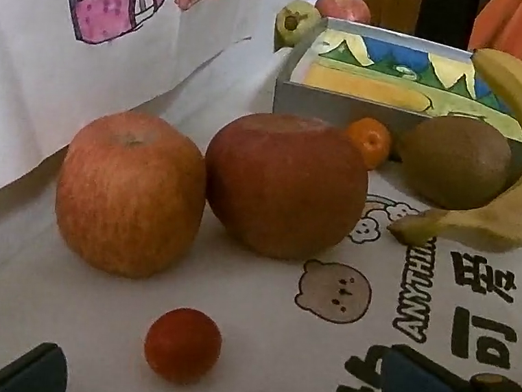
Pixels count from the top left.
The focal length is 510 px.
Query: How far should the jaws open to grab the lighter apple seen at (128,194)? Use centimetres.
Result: 5.7 cm
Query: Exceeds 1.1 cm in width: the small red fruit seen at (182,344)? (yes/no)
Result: yes
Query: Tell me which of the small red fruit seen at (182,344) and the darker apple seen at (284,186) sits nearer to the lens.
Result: the small red fruit
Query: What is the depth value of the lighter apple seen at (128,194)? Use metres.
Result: 0.175 m
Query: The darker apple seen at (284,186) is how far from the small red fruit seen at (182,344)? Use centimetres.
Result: 7.4 cm
